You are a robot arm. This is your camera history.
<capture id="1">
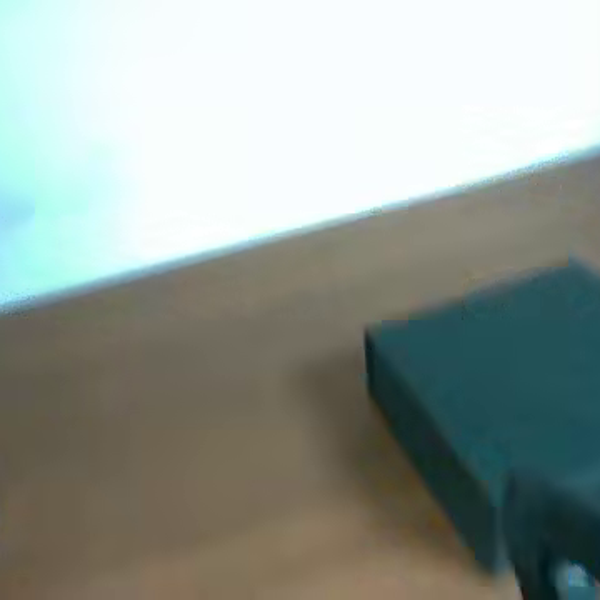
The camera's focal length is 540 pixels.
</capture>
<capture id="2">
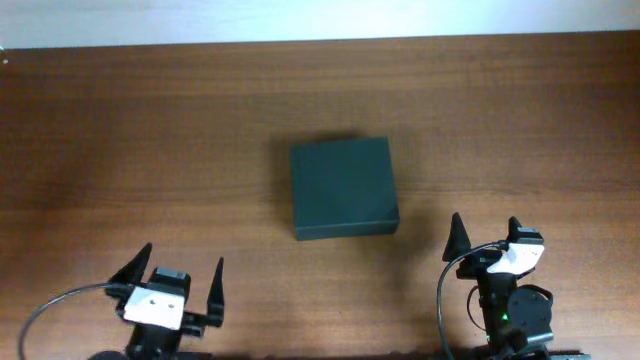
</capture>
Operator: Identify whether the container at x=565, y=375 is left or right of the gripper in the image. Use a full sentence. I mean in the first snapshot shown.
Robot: Horizontally, the container at x=565, y=375 is offset from the gripper to the right.
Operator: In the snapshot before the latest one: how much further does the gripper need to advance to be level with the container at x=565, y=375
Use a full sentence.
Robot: The remaining forward travel before the fingers are even with the container at x=565, y=375 is 241 millimeters.
